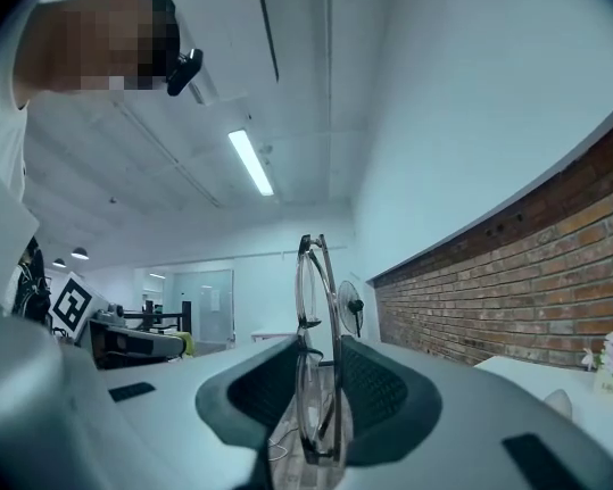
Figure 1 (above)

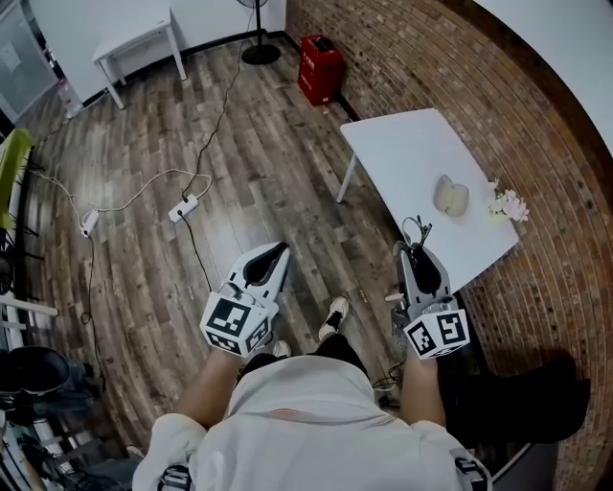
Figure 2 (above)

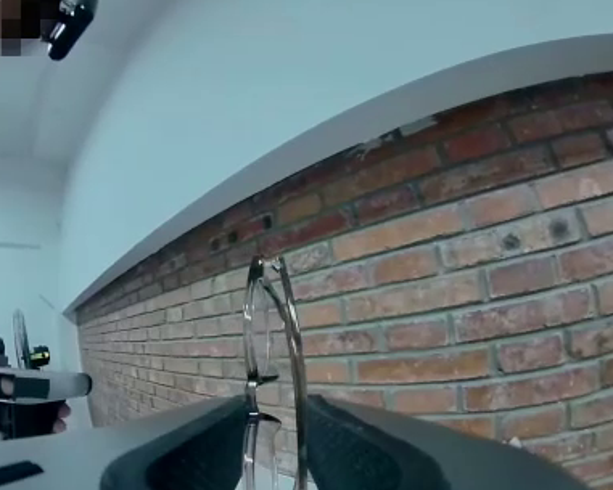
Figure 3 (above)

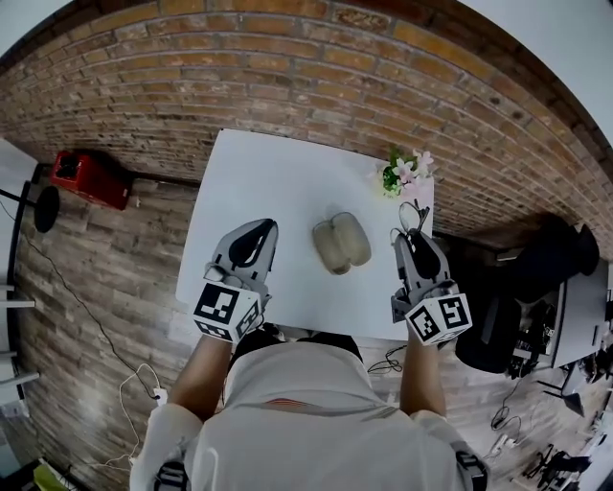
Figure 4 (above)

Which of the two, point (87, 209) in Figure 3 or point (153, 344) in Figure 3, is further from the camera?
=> point (87, 209) in Figure 3
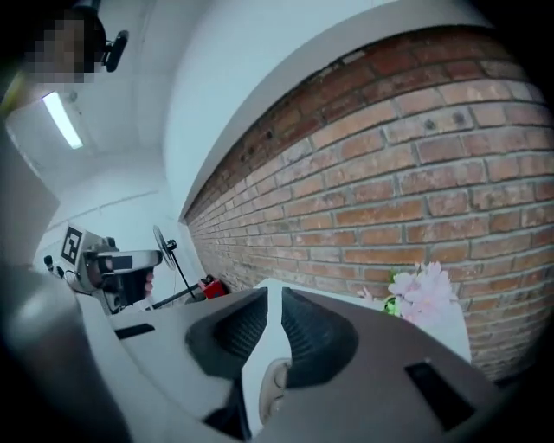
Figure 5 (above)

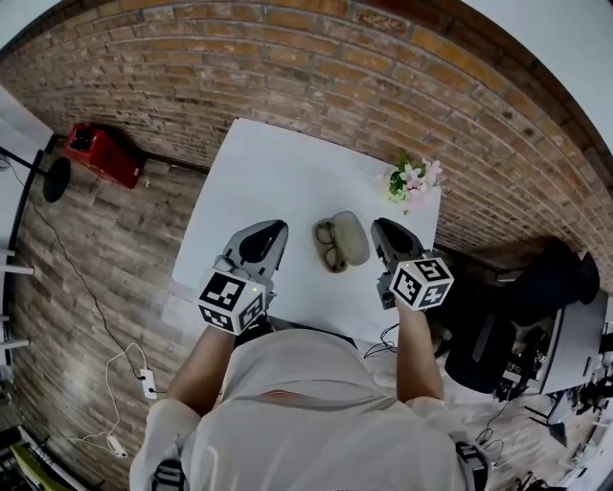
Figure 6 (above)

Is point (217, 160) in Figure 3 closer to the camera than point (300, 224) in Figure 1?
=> yes
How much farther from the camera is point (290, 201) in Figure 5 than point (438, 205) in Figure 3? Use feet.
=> 0.2
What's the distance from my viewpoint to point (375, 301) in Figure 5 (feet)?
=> 1.0
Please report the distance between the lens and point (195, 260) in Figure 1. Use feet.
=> 10.8
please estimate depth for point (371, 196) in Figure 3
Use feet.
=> 1.5
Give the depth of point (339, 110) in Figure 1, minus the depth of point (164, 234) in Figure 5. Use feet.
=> -1.0
